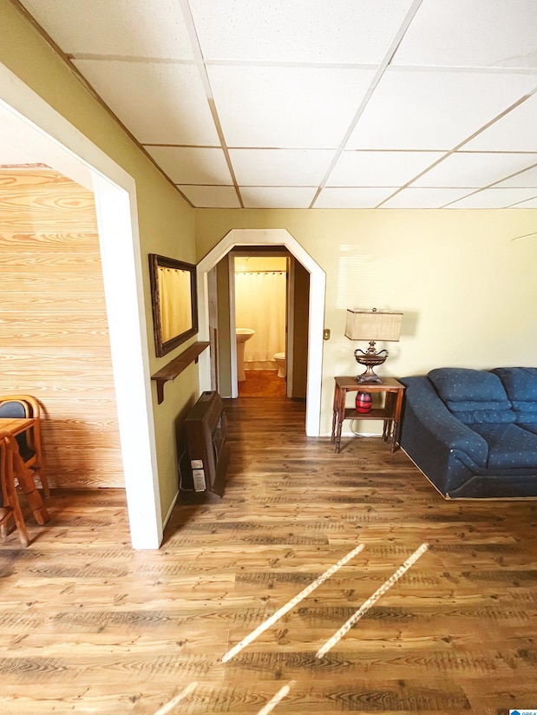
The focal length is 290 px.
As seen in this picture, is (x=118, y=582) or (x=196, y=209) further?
(x=196, y=209)

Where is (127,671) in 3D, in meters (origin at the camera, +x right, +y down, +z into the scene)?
(-0.59, 1.30, 1.24)

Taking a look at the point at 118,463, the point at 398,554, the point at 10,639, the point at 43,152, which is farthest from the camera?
the point at 118,463

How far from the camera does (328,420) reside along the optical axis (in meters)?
3.21

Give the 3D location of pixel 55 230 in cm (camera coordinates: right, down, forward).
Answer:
(-143, -86, 196)

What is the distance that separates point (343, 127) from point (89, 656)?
8.66 feet

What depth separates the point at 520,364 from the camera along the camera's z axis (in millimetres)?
3098

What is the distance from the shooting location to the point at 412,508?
2.16 m

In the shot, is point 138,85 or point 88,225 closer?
point 138,85

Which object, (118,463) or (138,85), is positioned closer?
(138,85)

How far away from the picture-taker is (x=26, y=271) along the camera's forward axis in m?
2.00

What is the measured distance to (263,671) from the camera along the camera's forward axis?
1234 millimetres

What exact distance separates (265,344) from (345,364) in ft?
10.3

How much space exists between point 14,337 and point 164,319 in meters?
1.14

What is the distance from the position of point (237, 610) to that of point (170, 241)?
2.29 metres

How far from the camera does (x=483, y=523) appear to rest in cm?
202

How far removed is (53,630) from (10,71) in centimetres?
214

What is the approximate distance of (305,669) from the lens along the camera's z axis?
4.08ft

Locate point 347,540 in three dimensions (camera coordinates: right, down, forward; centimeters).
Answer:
(51, 117, 189)

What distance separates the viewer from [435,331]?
3.01 metres

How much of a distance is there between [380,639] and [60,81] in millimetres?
2556

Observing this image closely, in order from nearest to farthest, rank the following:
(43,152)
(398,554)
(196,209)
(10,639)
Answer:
(43,152)
(10,639)
(398,554)
(196,209)

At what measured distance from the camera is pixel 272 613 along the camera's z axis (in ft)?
4.76
